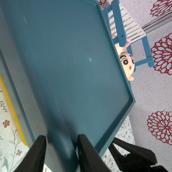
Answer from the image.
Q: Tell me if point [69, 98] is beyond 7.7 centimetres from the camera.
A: Yes.
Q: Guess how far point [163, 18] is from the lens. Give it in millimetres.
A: 638 millimetres.
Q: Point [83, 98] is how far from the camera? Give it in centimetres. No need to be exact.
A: 12 centimetres.
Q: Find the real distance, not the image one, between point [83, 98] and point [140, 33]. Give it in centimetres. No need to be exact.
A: 55 centimetres.
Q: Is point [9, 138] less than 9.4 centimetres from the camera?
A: No.
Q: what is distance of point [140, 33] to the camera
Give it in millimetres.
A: 541 millimetres.
